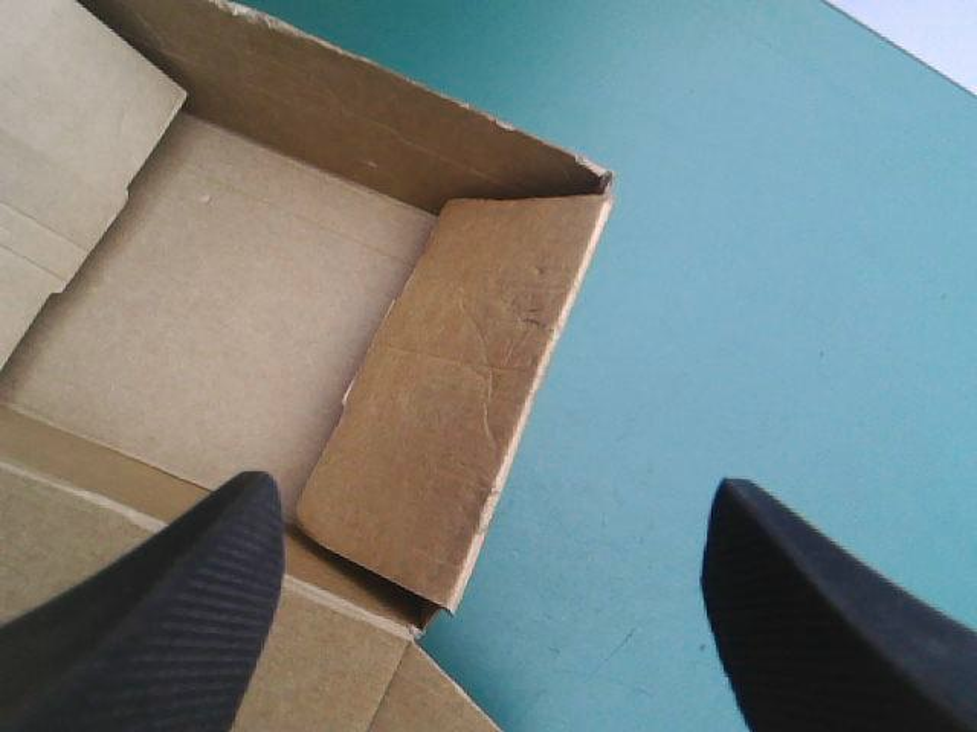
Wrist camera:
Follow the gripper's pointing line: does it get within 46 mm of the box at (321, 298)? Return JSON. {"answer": false}
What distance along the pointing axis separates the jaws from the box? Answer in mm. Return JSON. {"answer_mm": 273}
